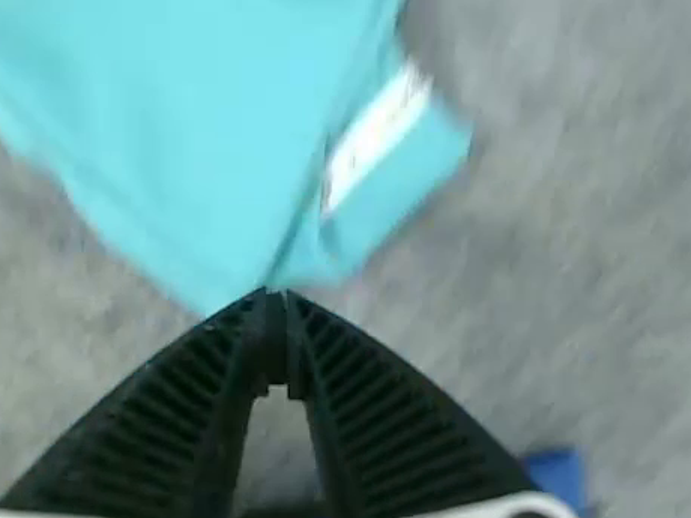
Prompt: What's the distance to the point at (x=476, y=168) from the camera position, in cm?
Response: 22 cm.

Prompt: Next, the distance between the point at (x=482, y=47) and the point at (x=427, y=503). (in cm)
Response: 15 cm.

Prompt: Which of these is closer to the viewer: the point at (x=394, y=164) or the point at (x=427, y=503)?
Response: The point at (x=427, y=503).

